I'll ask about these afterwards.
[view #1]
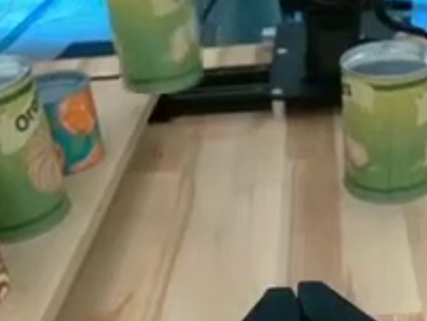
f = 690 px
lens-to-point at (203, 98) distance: 669mm
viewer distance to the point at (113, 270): 467mm
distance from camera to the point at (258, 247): 472mm
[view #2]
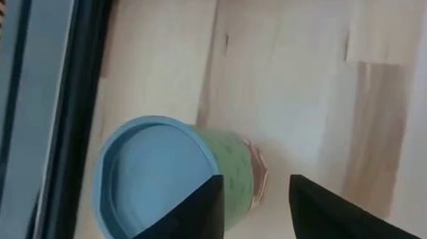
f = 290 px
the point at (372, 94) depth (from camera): 169mm
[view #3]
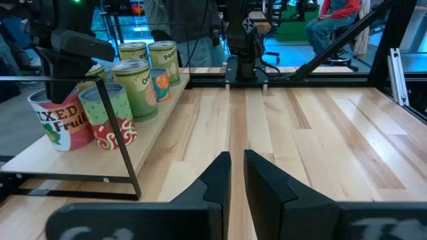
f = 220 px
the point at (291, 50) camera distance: 3494mm
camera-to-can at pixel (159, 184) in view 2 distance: 129mm
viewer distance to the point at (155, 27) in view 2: 231mm
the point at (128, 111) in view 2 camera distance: 235mm
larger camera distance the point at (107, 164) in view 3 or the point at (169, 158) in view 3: the point at (169, 158) in view 3
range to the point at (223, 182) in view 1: 554mm
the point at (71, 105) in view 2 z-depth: 238mm
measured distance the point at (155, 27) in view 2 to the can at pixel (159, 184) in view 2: 144mm
